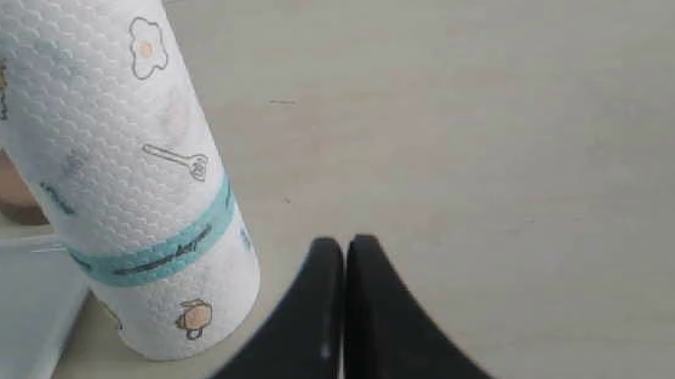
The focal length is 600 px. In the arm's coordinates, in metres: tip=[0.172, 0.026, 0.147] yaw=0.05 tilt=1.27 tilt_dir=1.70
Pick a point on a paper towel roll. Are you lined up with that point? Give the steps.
Paper towel roll: pixel (108, 108)
Spot straight below the gripper: below the image
Offset right in the image: about -0.099 m
Offset up in the image: about 0.110 m
Image right, in the arm's axes = (cos(yaw), sin(yaw)) = (cos(0.05), sin(0.05)) = (0.999, 0.050)
Image up, in the arm's axes = (-sin(yaw), cos(yaw)) = (-0.050, 0.999)
Move = offset right * image right + offset up * image up = -0.099 * (0.999, 0.050) + 0.110 * (-0.050, 0.999) = (-0.104, 0.105) m
New position = tip + move = (0.172, 0.026) + (-0.104, 0.105) = (0.068, 0.131) m
Length of the move = sqrt((-0.104)^2 + 0.105^2) = 0.148 m
Lined up (within 0.02 m)? 0.148 >= 0.02, so no
